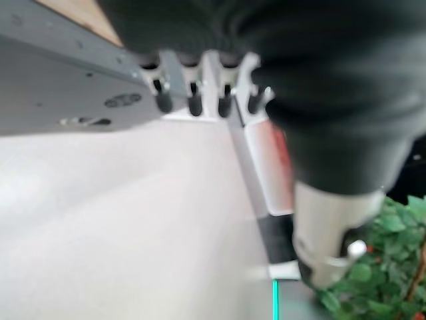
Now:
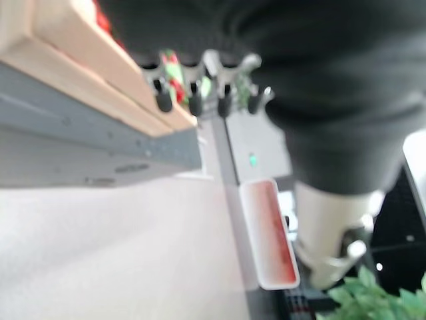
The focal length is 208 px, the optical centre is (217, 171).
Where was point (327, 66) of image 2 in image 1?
on the gripper
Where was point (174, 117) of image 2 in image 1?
hidden
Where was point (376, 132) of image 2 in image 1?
on the gripper
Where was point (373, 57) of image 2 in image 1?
on the gripper
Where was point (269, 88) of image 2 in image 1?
on the gripper
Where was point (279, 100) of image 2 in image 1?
on the gripper
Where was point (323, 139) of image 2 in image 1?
on the gripper
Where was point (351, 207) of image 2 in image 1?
on the gripper
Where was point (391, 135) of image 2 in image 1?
on the gripper
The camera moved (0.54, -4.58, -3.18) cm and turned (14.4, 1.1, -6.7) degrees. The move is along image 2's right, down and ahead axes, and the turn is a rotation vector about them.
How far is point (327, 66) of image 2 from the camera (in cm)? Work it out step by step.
Match in image 1: it moves with the camera, so can't triangulate
Depth ≈ 5.4 cm
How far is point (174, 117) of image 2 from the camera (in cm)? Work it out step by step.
Match in image 1: hidden, so can't triangulate
Depth ≈ 35.6 cm
